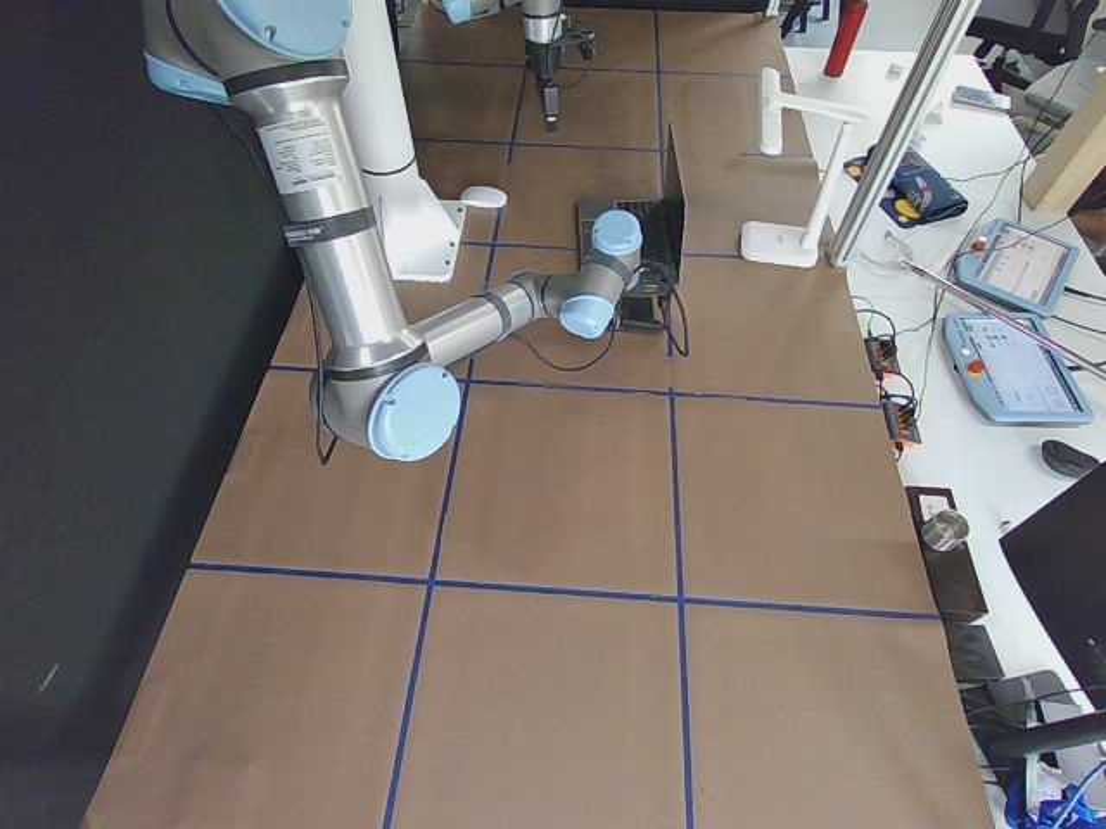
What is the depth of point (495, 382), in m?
1.256
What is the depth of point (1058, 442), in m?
1.281
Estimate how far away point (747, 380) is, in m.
1.261
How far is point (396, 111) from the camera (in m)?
1.189
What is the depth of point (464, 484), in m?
1.126
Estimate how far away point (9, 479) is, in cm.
77.2
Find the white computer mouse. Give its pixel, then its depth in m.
(479, 196), 1.555 m
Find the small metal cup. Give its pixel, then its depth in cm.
(946, 529), 108.6 cm
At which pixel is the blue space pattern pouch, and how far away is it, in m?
(916, 194), 1.720 m
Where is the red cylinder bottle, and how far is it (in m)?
(849, 28), 2.010 m
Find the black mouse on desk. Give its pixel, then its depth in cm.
(1067, 460), 124.9 cm
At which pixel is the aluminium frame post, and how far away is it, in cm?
(946, 28), 102.3 cm
